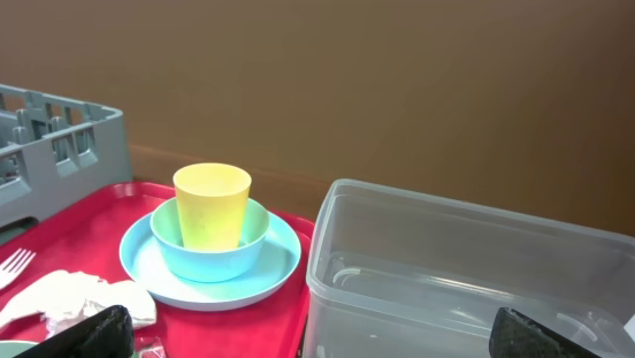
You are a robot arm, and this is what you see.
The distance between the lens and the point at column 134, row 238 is 15 inches.
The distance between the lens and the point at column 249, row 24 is 22 inches.
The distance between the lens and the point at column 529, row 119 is 21 inches.
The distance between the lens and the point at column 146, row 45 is 24 inches.
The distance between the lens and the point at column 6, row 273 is 13 inches.
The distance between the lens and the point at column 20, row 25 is 24 inches.
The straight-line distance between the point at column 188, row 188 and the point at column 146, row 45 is 14 inches.
